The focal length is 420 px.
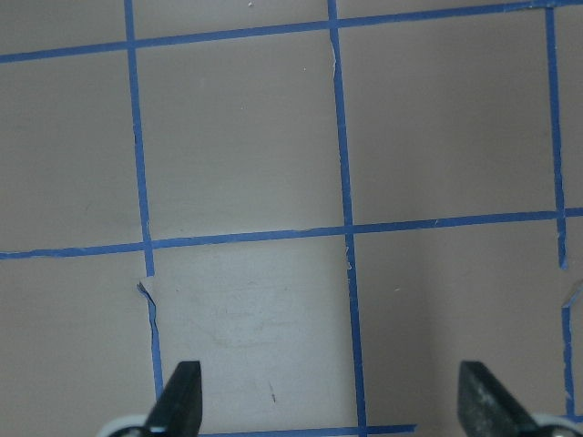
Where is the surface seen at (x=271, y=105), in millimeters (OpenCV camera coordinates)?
(-28, -131, 491)

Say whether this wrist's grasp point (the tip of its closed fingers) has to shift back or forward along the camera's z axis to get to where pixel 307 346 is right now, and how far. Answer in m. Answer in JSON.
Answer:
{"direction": "forward", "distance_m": 0.339}

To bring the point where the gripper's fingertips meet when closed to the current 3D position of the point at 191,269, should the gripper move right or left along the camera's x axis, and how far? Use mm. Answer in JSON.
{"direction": "left", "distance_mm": 136}

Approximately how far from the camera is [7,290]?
515mm

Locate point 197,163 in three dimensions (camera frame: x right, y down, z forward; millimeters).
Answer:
(-116, -64, 498)

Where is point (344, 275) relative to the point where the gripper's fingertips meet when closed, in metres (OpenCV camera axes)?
(0.046, 0.009, 0.334)

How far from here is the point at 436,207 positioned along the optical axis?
486mm

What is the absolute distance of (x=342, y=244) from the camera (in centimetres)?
49.3

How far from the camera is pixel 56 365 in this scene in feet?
1.692

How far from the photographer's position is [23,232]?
20.15 inches

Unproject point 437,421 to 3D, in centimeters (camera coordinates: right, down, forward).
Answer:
(16.7, 24.1, 49.5)

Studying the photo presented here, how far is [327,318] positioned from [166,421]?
399mm

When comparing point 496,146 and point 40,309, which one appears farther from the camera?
point 40,309

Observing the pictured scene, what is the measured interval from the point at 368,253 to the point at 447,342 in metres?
0.139

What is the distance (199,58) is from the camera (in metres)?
0.493

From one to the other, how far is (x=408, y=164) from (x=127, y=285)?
1.190 ft

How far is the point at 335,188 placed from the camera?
49.1cm

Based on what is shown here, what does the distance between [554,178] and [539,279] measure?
0.117 meters

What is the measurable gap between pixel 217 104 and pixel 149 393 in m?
0.358

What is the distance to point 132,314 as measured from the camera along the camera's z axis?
0.509m

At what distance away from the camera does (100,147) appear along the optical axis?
0.503 meters

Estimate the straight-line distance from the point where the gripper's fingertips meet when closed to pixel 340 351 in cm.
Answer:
35.4

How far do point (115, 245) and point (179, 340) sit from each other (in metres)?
0.139
